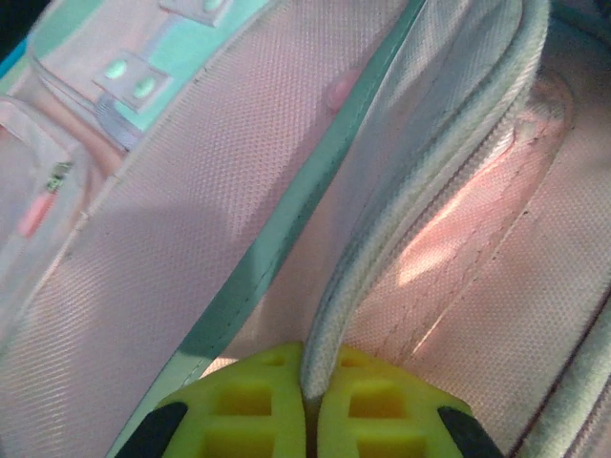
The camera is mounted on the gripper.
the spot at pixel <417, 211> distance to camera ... 7 centimeters
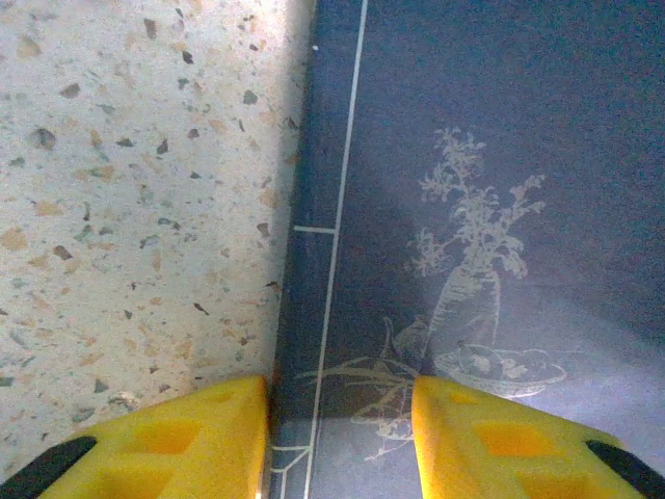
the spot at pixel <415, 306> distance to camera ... 9 centimeters
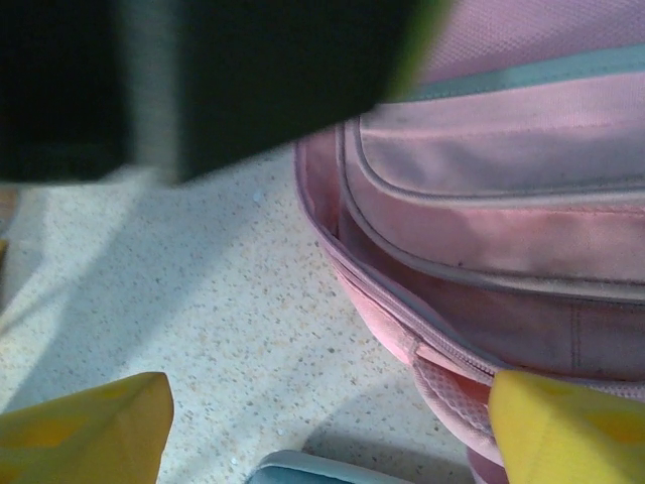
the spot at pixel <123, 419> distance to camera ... 7 centimeters
